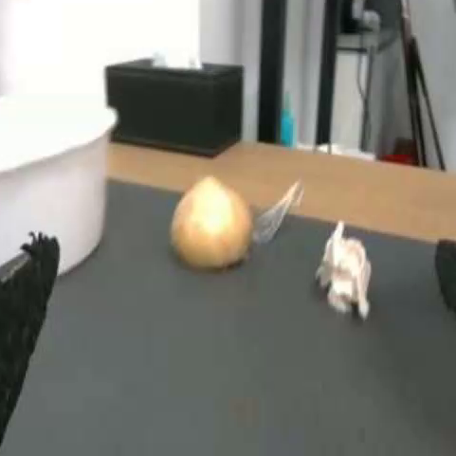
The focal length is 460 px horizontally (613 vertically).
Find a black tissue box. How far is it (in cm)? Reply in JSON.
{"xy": [173, 105], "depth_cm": 76.3}
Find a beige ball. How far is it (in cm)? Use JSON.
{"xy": [210, 224], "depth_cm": 41.4}
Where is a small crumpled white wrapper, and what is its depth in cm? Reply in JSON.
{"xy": [345, 270], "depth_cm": 36.8}
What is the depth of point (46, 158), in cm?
35.8
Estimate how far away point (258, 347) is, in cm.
33.9
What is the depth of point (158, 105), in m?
0.774
